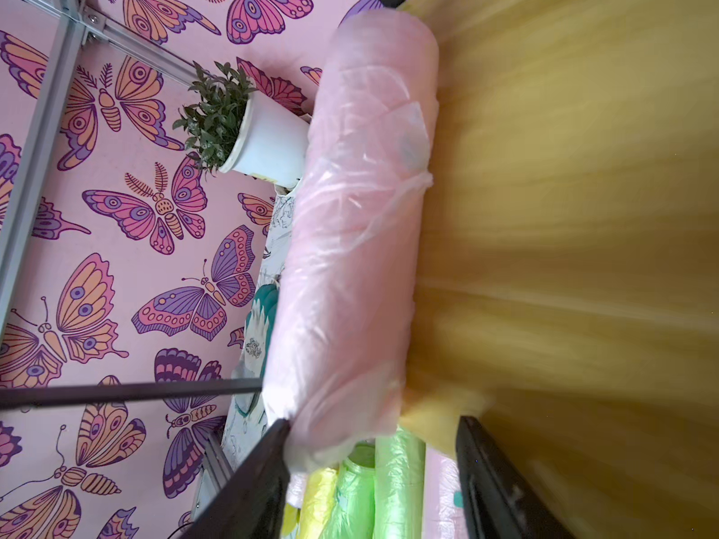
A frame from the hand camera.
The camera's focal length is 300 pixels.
Query: Would a camera move just long enough to touch the pink roll located at (335,375) be too short to touch the green roll located at (401,450)?
Result: Yes.
Query: Would a line sliding down from the top of the photo reach the yellow roll located at (317,508) before the pink roll located at (335,375)?
Result: No.
Query: A time-of-flight sensor at the camera times light round trips. Which gives the longer round trip: the pink roll located at (335,375) or the yellow roll located at (317,508)?
Result: The yellow roll.
